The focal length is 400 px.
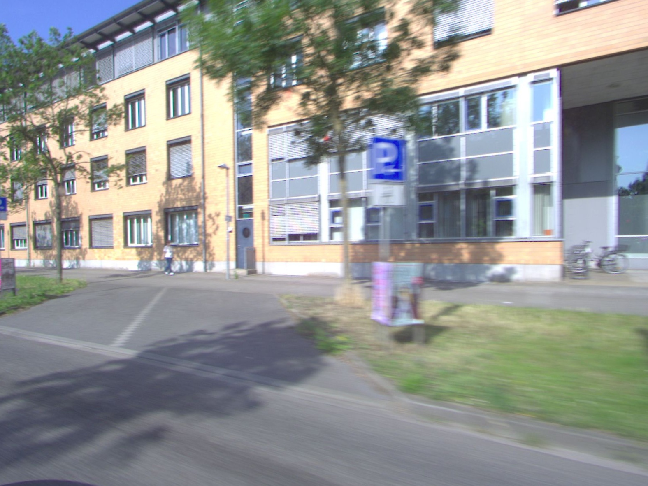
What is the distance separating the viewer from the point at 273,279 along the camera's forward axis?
1604cm

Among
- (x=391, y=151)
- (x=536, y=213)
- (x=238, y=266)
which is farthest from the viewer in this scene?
(x=238, y=266)

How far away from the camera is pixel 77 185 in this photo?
27280 mm

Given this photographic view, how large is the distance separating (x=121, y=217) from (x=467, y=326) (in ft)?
74.3

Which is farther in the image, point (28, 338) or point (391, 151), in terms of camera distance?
point (28, 338)

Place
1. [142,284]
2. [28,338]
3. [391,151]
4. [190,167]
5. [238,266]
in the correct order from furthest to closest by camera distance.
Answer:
1. [190,167]
2. [238,266]
3. [142,284]
4. [28,338]
5. [391,151]

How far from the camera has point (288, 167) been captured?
18098 mm

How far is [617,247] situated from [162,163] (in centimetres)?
2168

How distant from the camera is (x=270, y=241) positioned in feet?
60.7

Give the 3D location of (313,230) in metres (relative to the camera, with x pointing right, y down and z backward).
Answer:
(-0.47, -0.50, -17.27)

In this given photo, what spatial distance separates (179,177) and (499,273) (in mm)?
16408

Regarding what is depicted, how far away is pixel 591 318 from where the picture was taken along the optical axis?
7698 mm

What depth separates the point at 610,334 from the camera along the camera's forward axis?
6.46 m

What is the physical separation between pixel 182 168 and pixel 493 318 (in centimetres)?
1847

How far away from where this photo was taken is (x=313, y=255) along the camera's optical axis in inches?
679

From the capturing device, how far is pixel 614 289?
11.6 metres

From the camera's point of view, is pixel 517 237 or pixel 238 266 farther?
pixel 238 266

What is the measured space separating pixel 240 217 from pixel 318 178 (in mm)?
4823

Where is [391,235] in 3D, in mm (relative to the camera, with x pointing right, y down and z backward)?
(2624, -293, -15920)

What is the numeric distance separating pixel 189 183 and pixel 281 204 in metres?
6.08

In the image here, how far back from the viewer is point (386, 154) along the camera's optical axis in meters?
5.82

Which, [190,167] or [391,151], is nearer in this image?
[391,151]

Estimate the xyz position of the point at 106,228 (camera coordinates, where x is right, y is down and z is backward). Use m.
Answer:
(-13.93, -0.92, -25.39)
